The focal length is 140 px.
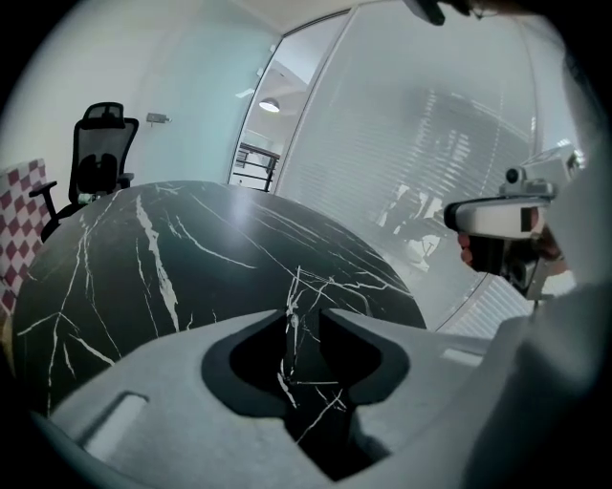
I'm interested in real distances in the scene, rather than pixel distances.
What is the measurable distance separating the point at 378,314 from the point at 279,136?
118.08 inches

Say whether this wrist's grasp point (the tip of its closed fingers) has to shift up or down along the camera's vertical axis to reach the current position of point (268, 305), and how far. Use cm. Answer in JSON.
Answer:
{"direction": "down", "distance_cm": 2.2}

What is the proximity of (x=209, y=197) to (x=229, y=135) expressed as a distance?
4.647 ft

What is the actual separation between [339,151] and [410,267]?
59.7 centimetres

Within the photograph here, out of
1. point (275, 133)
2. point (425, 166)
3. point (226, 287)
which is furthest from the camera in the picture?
point (275, 133)

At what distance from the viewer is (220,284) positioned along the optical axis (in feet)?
0.513

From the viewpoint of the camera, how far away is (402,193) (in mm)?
479

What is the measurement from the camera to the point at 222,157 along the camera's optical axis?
1303 millimetres

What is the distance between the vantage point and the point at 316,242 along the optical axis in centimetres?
36.2

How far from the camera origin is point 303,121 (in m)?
0.704

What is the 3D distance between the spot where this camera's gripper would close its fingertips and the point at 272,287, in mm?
93

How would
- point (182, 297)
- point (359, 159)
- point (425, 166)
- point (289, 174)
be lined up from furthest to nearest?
point (289, 174)
point (359, 159)
point (425, 166)
point (182, 297)

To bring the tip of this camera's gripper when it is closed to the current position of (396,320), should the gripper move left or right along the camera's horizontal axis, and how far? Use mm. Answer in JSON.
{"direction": "right", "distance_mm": 146}

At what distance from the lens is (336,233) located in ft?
1.564

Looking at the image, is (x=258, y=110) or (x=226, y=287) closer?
(x=226, y=287)

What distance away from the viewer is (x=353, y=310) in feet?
0.649

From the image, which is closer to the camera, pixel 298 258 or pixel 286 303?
pixel 286 303

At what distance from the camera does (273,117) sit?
2313 millimetres

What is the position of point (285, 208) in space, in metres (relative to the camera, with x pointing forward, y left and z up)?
(0.514, 0.076, 0.121)

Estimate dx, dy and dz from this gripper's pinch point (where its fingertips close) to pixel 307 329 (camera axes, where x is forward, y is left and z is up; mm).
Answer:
(39, 7, -46)

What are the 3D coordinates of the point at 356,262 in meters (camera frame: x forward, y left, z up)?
(0.346, -0.124, -0.051)

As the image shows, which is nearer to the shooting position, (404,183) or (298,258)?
(298,258)

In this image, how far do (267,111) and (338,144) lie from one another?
3030 millimetres

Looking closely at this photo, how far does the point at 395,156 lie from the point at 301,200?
0.506 metres

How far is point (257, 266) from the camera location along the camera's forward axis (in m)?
0.208

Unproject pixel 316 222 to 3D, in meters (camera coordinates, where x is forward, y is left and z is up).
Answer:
(0.502, -0.034, 0.070)

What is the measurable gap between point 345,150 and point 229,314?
72.9cm
